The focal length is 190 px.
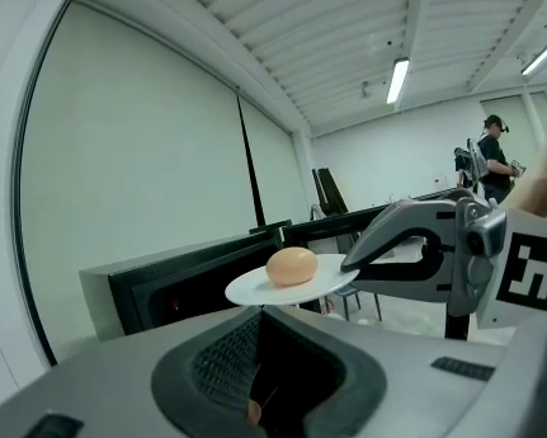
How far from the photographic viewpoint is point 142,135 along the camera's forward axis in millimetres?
940

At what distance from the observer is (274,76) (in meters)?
2.515

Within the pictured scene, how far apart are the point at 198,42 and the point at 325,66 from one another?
2.049 meters

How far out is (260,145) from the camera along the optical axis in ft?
8.146

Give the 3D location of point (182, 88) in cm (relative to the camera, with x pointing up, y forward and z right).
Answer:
(107.9, 129.2, -74.4)

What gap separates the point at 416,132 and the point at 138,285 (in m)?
5.466

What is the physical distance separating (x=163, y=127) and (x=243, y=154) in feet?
3.349

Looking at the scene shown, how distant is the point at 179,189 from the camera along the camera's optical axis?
1.172 m

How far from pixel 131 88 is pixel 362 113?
15.339 feet

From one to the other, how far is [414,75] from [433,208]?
4462 mm

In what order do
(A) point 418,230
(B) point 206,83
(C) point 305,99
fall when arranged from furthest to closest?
(C) point 305,99 → (B) point 206,83 → (A) point 418,230

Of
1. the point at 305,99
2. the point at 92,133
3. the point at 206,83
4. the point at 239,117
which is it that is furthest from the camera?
the point at 305,99

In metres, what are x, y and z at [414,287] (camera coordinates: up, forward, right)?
(-0.065, 0.154, 0.132)

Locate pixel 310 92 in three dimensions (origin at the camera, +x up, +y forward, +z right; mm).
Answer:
(2317, 3098, 695)

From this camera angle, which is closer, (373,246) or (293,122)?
(373,246)

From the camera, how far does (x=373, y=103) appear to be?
381.1 cm

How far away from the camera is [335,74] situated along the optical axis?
2676mm

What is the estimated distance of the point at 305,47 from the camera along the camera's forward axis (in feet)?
6.588

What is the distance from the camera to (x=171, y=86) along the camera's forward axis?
1.187 metres

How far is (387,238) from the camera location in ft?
0.527

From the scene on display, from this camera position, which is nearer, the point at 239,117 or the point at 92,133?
the point at 92,133

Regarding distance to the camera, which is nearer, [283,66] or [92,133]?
[92,133]

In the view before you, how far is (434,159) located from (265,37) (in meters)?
4.338
